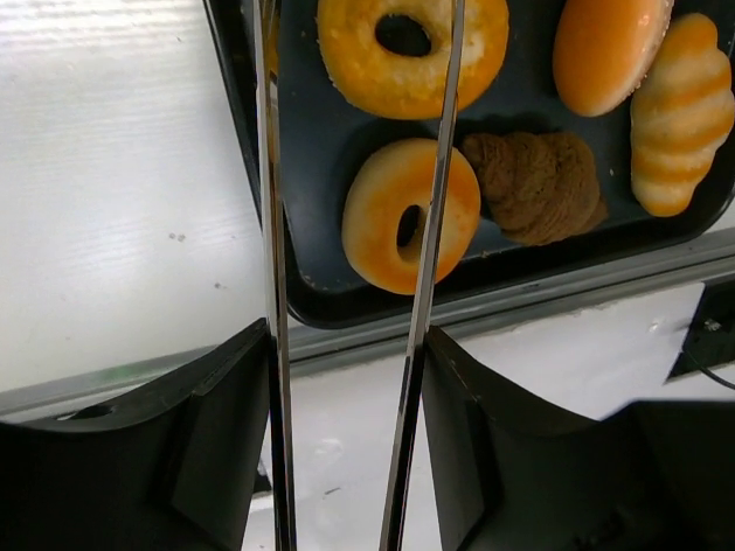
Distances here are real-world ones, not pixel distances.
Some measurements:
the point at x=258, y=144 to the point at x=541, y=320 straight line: 263 millimeters
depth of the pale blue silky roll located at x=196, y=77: pale blue silky roll not visible
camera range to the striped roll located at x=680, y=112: 284 millimeters
